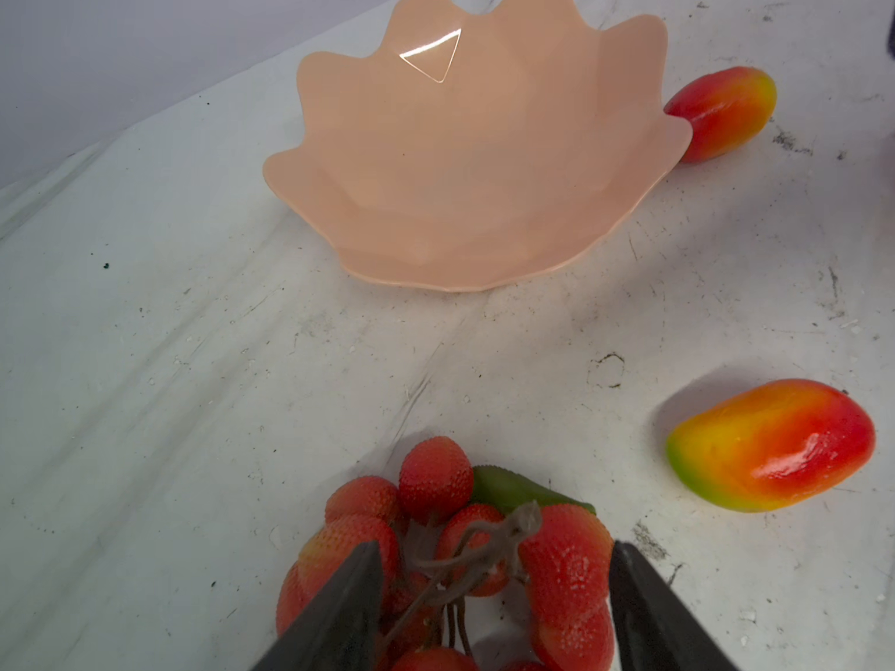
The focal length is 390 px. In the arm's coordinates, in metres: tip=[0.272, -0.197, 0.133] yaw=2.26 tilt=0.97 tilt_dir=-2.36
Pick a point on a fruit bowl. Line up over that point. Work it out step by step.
Fruit bowl: at (490, 141)
Going straight down, the gripper lands at: (516, 571)
Gap right in the picture ≈ -0.015 m
Gap up in the picture ≈ 0.271 m
Picture right, in the arm's axes = (cos(yaw), sin(yaw)) = (cos(2.26), sin(2.26)) = (-0.636, 0.772)
Picture up, in the arm's axes = (-sin(yaw), cos(yaw)) = (-0.772, -0.636)
Move = gap right × picture right + gap up × picture up = -0.015 × (-0.636, 0.772) + 0.271 × (-0.772, -0.636) = (-0.200, -0.184) m
Target = tip + move = (0.272, -0.197) + (-0.200, -0.184) = (0.072, -0.381) m
Distance to move = √((-0.200)² + (-0.184)²) = 0.272 m
Already lined up (within 0.02 m)? 0.272 ≥ 0.02, so no
